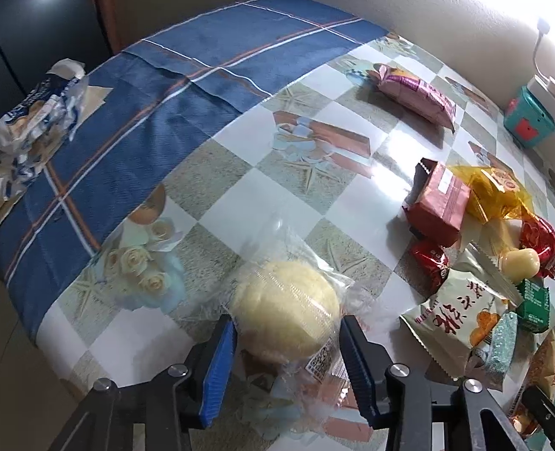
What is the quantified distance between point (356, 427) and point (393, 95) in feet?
1.021

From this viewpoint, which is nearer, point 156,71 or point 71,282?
point 71,282

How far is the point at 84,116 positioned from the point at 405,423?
357 mm

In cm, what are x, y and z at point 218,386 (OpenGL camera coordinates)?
(-2.0, -5.3, -7.3)

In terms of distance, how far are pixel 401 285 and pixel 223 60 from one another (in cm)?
30.4

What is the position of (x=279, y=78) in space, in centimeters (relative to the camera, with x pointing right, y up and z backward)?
(0.1, 16.1, -25.4)

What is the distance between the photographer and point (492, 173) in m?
0.180

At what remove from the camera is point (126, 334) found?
0.139 metres

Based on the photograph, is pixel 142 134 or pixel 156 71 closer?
pixel 142 134

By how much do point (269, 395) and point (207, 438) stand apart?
50mm

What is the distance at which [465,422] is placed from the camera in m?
0.041

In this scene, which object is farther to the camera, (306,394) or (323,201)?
(323,201)

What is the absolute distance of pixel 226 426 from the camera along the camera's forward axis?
120 millimetres

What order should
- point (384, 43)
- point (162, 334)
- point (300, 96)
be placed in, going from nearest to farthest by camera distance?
point (162, 334)
point (300, 96)
point (384, 43)

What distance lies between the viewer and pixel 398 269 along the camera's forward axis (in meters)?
0.175

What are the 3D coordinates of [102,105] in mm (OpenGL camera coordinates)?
(-201, 144, -228)

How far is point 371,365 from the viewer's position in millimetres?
71

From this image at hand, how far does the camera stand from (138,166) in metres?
0.194

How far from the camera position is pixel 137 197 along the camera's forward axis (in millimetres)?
182

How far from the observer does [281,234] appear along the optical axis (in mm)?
178

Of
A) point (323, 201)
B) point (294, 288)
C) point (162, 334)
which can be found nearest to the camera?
point (294, 288)

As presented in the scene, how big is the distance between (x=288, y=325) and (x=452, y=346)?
0.385 ft

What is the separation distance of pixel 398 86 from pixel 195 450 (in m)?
0.365
